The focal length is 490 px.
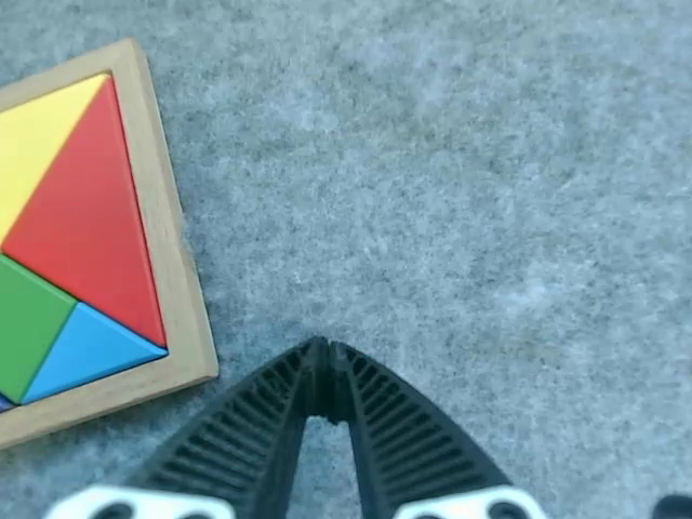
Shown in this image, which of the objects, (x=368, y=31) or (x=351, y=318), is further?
(x=368, y=31)

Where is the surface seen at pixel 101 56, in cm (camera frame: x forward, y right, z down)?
(17.1, -9.0, -7.1)

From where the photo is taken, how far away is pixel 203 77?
0.565 ft

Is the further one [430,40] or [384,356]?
[430,40]

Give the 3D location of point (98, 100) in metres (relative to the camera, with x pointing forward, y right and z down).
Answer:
(0.166, -0.088, -0.054)

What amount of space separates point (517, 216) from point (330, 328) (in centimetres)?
6.5

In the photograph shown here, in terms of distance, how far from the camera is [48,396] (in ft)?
0.48

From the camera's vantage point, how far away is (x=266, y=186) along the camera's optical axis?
15.9 cm

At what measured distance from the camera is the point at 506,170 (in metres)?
0.15

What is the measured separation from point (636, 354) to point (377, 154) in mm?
94

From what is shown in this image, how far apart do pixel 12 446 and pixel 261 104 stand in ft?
0.44

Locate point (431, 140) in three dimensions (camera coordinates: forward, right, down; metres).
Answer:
(0.155, 0.023, -0.038)

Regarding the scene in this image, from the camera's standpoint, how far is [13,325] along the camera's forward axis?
0.496 feet

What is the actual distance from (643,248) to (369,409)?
0.09 m

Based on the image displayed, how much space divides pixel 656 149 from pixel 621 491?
0.315 feet

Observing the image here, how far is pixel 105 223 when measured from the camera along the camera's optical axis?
15.5 centimetres

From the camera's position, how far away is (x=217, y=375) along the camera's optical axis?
0.482 feet

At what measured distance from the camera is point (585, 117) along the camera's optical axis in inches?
5.86

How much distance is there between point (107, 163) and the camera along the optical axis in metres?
0.16

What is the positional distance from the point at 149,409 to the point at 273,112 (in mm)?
102

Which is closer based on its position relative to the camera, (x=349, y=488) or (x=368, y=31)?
(x=349, y=488)
